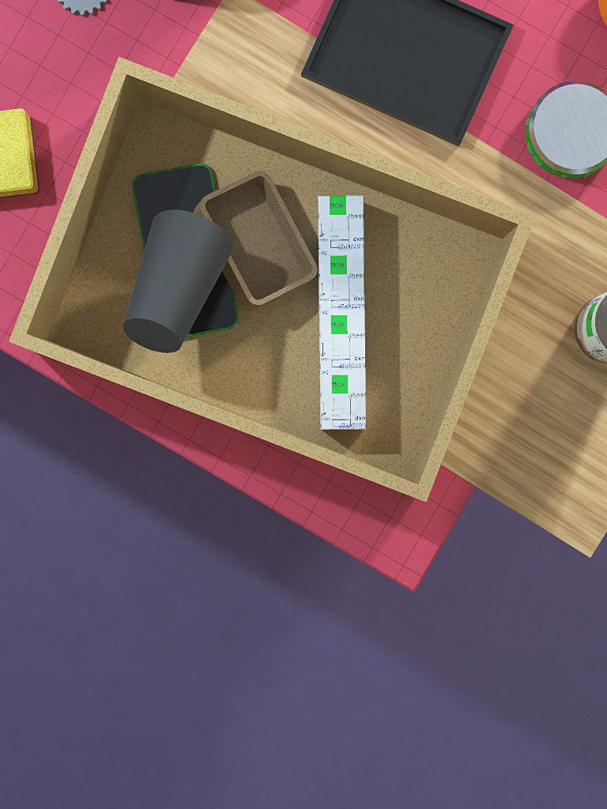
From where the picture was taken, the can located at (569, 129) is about 1.53 m away.
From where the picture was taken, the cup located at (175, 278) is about 1.44 m away.
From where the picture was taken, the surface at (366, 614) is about 2.31 m away.
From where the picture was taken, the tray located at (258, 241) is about 1.55 m away.
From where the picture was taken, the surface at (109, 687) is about 2.31 m away.
